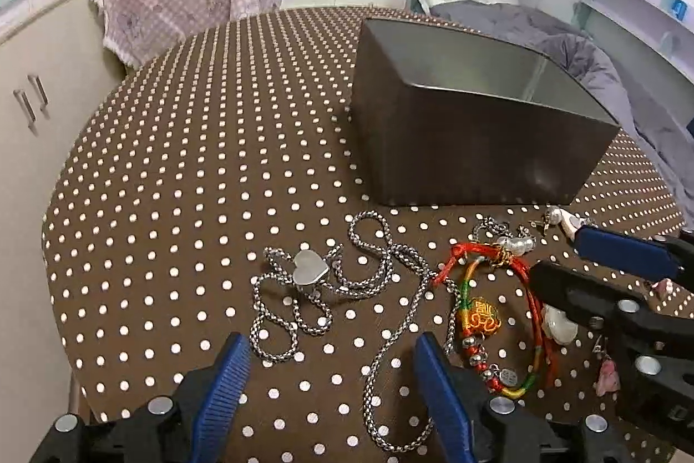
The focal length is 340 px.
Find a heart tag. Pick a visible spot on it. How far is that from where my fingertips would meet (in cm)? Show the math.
Where the fingertips would meet: pixel (330, 343), depth ≈ 13.1 cm
Heart tag: pixel (312, 267), depth ≈ 12.4 cm
Forward = object depth − fingertip depth = 12.4 − 13.1 = -0.7 cm
Right of the fingertips ≈ -0.6 cm
Down from the fingertips ≈ -3.0 cm
Straight-line distance = √(forward² + right² + down²) = √((-0.7)² + (-0.6)² + (-3.0)²) = 3.1 cm
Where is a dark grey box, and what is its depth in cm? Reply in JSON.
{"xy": [460, 119], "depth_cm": 12.7}
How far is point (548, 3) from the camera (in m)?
1.30
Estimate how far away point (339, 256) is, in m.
0.15
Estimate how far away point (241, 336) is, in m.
0.11
